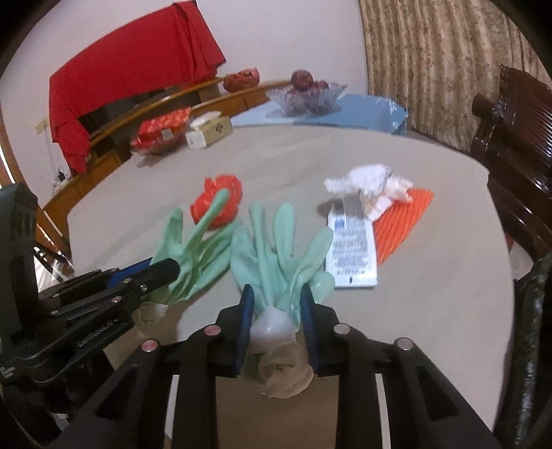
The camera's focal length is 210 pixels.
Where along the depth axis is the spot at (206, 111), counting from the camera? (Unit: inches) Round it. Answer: About 43in
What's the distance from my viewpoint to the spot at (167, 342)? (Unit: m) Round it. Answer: About 0.16m
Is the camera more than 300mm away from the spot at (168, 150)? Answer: Yes
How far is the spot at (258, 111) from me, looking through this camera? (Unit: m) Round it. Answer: About 0.76m
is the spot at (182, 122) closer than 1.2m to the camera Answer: Yes
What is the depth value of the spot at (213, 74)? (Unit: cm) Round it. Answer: About 101cm
